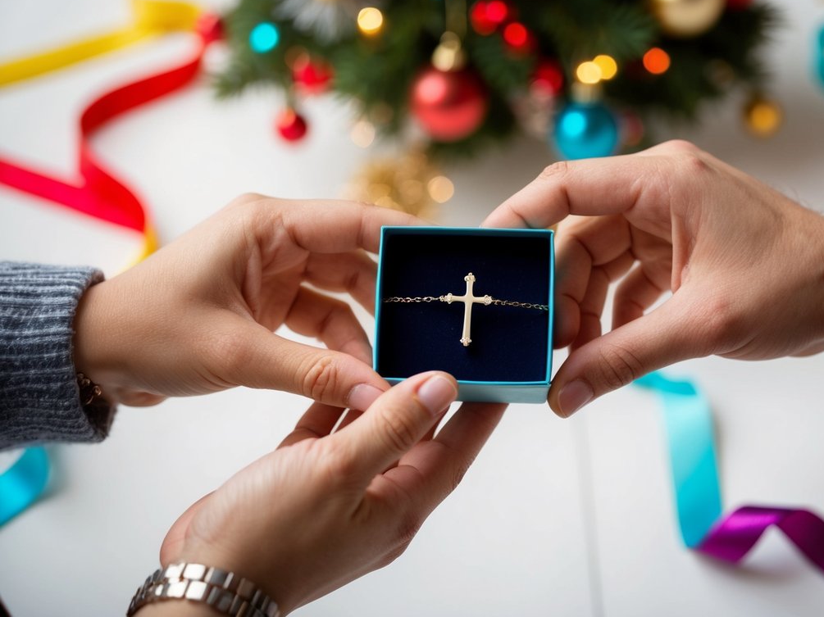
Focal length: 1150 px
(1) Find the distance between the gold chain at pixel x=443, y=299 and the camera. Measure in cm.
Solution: 45.1
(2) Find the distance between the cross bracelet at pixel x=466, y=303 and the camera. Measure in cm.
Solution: 44.7
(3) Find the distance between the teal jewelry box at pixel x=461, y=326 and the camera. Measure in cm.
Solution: 45.4
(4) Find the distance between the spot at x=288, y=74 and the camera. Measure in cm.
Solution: 67.4
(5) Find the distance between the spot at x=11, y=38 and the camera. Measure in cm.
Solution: 78.2
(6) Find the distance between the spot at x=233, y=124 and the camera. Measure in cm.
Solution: 73.6
